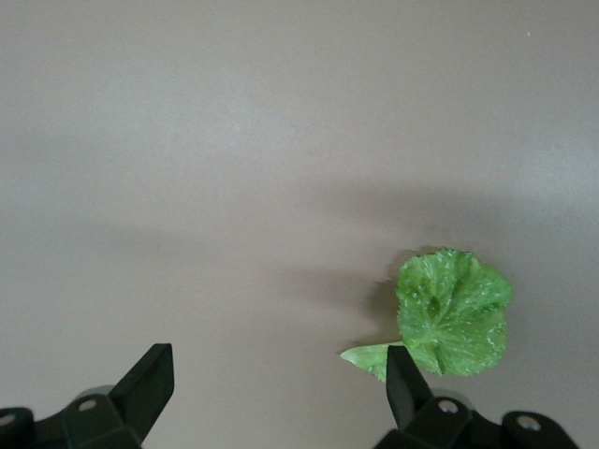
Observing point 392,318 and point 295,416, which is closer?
point 392,318

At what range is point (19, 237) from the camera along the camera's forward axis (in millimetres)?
387

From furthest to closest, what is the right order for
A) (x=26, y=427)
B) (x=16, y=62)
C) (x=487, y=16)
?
(x=16, y=62) → (x=487, y=16) → (x=26, y=427)

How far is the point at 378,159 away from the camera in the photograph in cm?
33.8

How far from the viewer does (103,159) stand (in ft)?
1.193

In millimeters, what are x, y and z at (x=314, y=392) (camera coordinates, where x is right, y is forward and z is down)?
(13, 384, 174)

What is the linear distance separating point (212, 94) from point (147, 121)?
0.071m

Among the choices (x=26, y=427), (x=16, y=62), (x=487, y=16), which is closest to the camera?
(x=26, y=427)

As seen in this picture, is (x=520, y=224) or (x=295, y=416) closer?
(x=520, y=224)

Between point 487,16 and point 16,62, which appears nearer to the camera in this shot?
point 487,16

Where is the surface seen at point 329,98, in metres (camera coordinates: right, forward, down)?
(0.025, 0.333, -0.120)

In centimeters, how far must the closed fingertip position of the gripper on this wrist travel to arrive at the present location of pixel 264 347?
22.8

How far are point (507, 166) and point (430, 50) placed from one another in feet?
0.410

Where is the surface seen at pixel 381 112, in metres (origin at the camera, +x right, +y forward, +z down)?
(0.072, 0.331, -0.106)

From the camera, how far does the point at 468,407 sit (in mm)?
105

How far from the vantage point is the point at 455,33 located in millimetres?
314

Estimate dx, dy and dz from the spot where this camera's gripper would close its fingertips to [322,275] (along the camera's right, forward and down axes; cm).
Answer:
(3.0, 19.8, -1.5)

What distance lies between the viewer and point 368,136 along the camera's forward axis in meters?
0.335

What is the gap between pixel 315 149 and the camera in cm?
34.2

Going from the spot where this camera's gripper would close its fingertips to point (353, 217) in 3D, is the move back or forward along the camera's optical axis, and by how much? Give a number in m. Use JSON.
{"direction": "forward", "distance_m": 0.185}

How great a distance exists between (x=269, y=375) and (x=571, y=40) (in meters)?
0.420

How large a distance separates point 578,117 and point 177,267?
1.318 feet

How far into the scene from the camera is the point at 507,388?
36.4cm

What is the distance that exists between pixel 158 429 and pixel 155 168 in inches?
11.62

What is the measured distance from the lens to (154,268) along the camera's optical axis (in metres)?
0.378

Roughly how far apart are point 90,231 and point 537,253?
0.446 meters

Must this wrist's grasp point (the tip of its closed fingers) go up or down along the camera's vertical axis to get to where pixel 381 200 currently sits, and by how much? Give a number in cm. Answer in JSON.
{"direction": "up", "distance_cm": 8.9}
